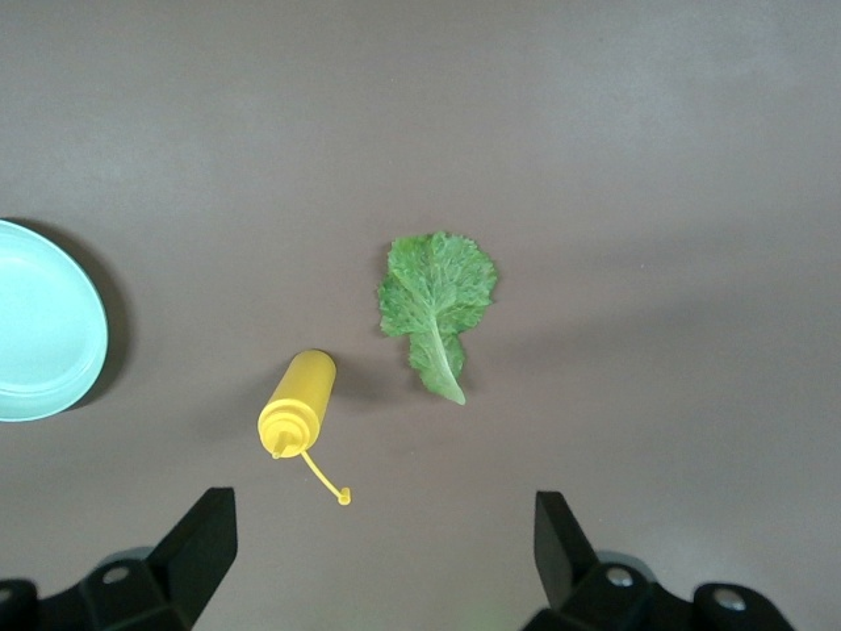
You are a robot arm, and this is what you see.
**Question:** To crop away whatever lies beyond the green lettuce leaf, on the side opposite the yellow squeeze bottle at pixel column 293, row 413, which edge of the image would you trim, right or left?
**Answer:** right

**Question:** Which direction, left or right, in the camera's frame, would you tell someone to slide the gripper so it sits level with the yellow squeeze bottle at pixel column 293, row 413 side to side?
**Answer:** left

